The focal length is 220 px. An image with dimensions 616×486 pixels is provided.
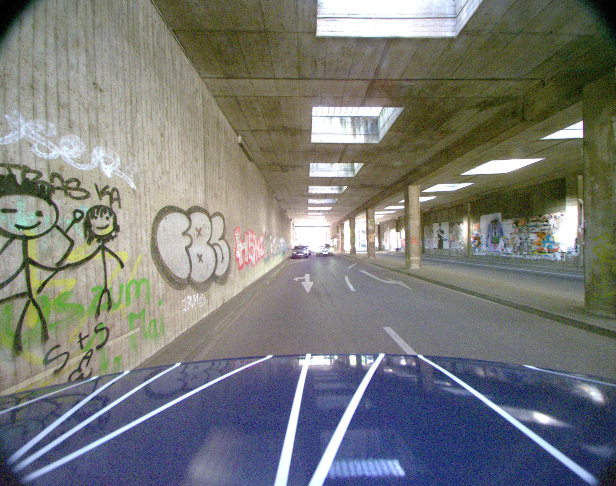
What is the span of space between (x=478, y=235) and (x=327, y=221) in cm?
1958

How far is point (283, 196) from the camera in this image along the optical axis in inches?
603

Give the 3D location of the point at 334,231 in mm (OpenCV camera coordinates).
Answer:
(4684, -2076, 38358)

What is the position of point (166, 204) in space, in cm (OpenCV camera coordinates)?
(-217, -59, 334)

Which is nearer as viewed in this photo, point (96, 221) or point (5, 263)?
point (5, 263)

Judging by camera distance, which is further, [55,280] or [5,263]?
[55,280]

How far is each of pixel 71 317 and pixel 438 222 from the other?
83.5 feet

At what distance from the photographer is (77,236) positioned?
6.62ft

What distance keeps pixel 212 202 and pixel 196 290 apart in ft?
6.58

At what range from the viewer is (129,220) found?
8.67 ft

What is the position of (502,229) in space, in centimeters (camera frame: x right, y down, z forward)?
(1325, -92, 1476)

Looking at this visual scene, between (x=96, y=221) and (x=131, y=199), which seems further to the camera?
(x=131, y=199)

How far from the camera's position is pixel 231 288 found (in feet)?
19.7

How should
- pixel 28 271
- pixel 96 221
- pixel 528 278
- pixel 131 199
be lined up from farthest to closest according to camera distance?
pixel 528 278 → pixel 131 199 → pixel 96 221 → pixel 28 271

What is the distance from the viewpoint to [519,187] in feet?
44.0

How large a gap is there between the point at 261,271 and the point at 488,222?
16752 mm

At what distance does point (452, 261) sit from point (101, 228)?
19927 millimetres

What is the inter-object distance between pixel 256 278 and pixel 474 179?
1249 centimetres

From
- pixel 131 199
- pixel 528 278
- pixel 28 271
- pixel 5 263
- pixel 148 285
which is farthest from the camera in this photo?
pixel 528 278

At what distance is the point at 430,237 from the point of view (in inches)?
924

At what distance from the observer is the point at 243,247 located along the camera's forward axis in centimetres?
725

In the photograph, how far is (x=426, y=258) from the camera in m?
21.1

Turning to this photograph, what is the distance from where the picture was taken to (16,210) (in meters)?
1.63
